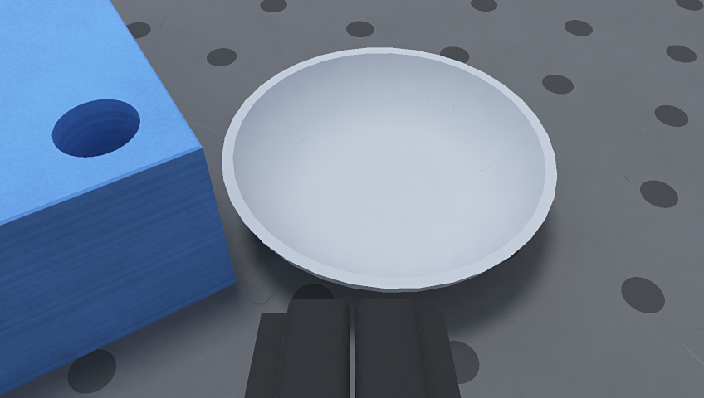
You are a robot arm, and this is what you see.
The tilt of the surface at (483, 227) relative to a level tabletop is 37°.
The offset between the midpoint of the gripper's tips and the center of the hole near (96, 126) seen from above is 73 mm.
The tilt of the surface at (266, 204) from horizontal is 46°.
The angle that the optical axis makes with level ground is 50°.
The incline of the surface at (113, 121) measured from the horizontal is 90°.
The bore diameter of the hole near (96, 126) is 18 mm.
